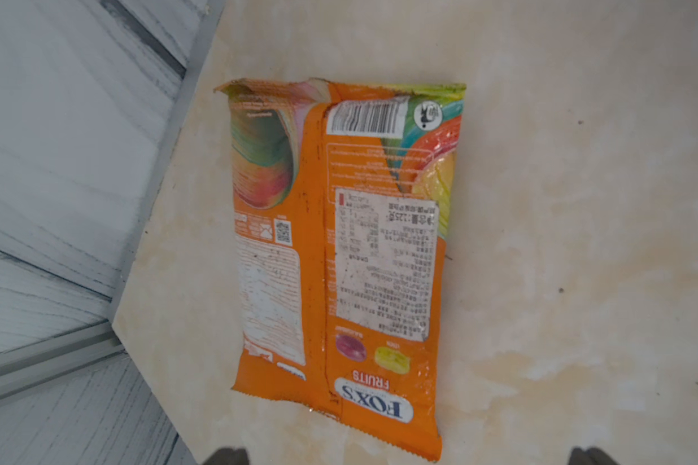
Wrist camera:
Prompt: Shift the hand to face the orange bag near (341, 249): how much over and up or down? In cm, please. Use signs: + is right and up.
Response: -2.4, 0.8

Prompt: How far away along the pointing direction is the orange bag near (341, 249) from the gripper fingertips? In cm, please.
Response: 8.9

